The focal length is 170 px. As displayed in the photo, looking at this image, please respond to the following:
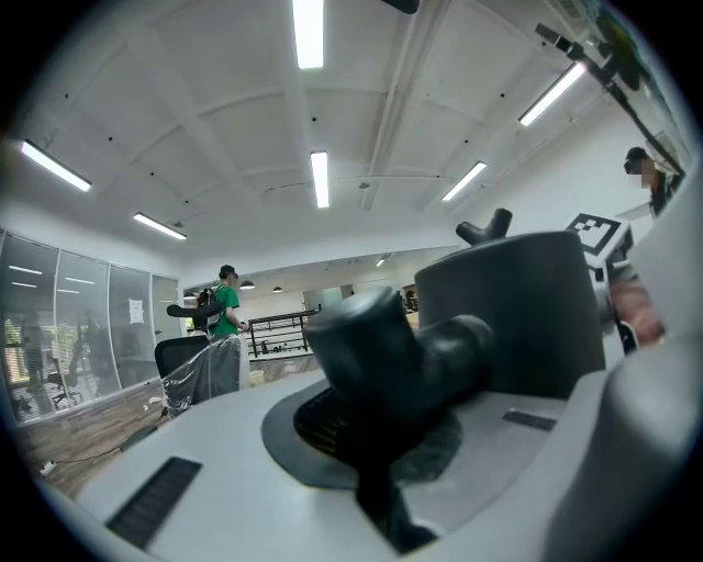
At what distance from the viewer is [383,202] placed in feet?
12.892

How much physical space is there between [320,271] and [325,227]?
1641 mm

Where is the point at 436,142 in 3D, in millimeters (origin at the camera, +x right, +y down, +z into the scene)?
(1447, -2422, 2178)

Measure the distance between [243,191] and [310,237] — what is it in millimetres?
1806

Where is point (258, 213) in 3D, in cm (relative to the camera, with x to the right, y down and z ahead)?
(-231.6, -169.3, 360.5)

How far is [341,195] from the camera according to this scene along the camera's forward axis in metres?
3.523

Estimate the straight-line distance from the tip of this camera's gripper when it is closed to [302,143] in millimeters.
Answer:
3167

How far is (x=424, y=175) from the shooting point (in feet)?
9.943

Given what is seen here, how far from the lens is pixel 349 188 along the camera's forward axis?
3.322 metres

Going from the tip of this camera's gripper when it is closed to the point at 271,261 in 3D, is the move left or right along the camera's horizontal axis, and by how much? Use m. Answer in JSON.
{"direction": "left", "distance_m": 1.919}

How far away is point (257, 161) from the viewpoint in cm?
230.3

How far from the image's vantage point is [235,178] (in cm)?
245.6

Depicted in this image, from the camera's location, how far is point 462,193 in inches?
135.11

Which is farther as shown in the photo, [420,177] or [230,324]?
[420,177]

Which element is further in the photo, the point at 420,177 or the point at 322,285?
the point at 322,285

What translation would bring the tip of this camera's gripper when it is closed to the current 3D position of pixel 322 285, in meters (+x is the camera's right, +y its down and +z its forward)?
(-0.955, 0.071, 5.009)

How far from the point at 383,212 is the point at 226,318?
4.047 m

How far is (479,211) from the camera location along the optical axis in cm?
352.2

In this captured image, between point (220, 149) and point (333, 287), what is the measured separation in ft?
14.183

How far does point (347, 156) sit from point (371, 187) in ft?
2.971

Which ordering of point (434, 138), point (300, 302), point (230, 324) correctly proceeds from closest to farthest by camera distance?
point (230, 324) → point (434, 138) → point (300, 302)

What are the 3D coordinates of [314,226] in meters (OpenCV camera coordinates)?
(-0.927, -1.353, 3.878)

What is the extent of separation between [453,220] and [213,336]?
561.2cm

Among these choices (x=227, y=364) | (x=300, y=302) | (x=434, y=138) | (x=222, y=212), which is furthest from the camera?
(x=300, y=302)

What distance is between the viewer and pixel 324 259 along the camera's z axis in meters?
3.819

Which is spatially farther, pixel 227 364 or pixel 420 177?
pixel 420 177

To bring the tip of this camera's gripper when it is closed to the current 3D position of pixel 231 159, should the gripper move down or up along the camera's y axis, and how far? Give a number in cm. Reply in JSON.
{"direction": "up", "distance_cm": 213.1}
